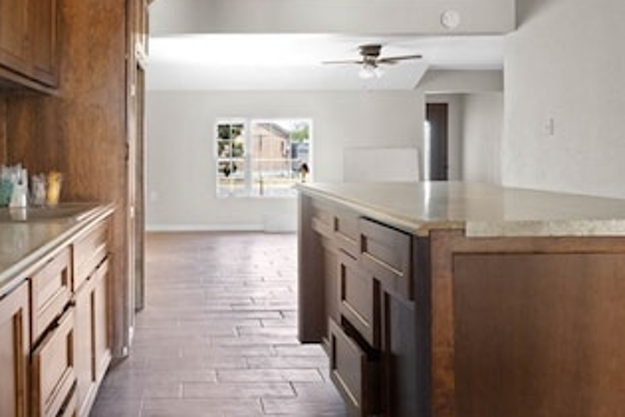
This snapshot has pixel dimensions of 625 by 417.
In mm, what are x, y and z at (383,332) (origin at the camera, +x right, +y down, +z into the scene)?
(235, 441, 2293)

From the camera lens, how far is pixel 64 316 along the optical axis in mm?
1869

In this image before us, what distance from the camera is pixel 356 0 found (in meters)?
4.88

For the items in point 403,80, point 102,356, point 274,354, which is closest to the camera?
point 102,356

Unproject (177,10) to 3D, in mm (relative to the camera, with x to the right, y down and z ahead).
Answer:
(-1141, -1667, 4587)

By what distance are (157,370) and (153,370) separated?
2 centimetres

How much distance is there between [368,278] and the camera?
7.68ft

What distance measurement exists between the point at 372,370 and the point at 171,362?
1384 mm

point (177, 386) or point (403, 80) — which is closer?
point (177, 386)

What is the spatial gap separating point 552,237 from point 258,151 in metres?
6.66

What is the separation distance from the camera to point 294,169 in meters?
8.46

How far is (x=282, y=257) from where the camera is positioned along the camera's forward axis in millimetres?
6309

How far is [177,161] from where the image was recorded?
25.8 ft

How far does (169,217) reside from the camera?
7.89 metres

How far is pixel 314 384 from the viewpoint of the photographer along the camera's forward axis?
3.07 m

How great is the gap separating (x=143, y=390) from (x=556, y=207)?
1995 mm

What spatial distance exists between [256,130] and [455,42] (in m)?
3.11

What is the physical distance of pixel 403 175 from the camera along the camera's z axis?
28.2 feet

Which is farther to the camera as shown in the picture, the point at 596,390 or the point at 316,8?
the point at 316,8

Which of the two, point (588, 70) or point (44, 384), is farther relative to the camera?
point (588, 70)

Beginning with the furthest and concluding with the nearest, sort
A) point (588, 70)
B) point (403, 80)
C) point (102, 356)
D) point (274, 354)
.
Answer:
point (403, 80) > point (588, 70) > point (274, 354) > point (102, 356)

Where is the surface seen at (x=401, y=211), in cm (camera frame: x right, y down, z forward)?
(26, 0, 193)

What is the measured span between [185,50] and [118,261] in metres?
3.40
